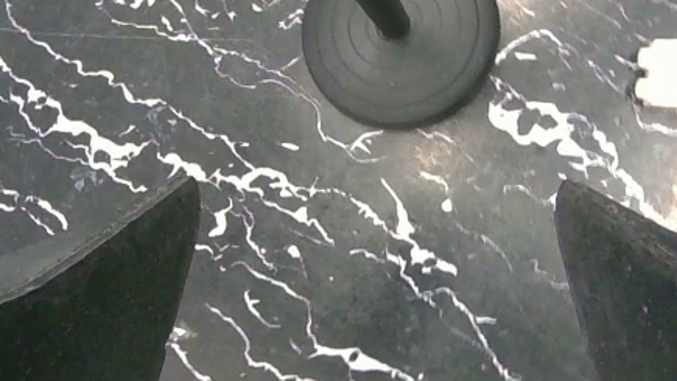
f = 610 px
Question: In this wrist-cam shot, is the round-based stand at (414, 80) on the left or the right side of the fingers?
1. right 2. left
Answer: 1

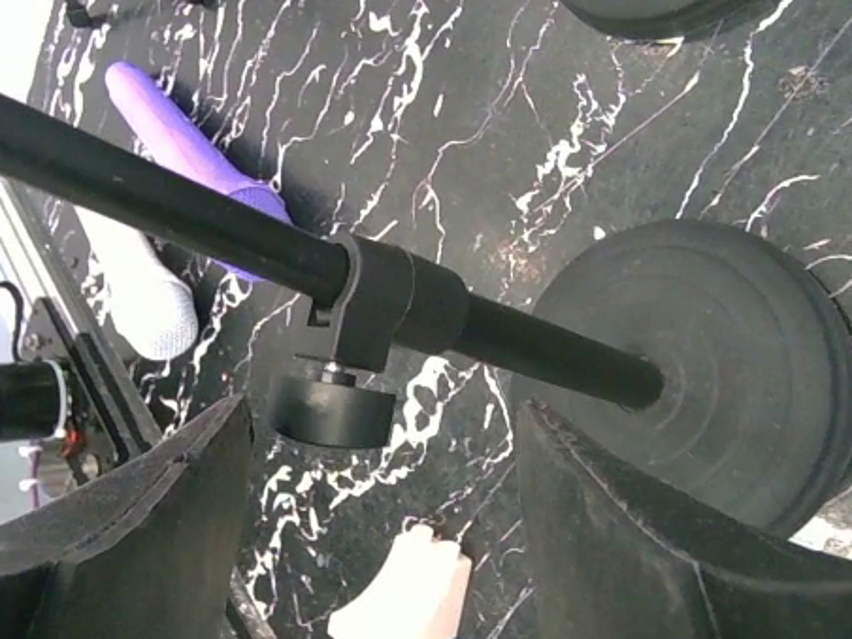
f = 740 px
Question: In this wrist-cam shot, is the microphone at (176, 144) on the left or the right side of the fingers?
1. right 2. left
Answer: 2

